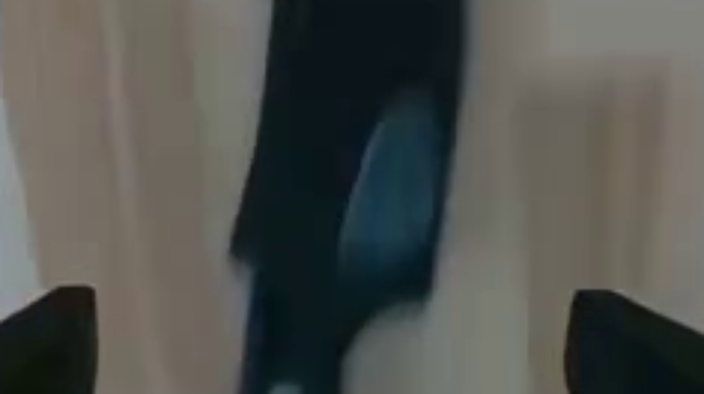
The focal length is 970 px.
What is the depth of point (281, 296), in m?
0.16
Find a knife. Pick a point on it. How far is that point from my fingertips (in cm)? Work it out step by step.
Where the fingertips would meet: pixel (337, 328), depth ~ 10.9 cm
Knife: pixel (338, 222), depth ~ 15.1 cm
Ahead = object depth - fingertip depth = 15.1 - 10.9 = 4.2 cm
Right of the fingertips ~ 0.4 cm
Down from the fingertips ~ -0.9 cm
Straight-line distance = sqrt(ahead**2 + right**2 + down**2) = sqrt(4.2**2 + 0.4**2 + (-0.9)**2) = 4.3 cm
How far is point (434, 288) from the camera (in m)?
0.17
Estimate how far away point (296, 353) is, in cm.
16.1
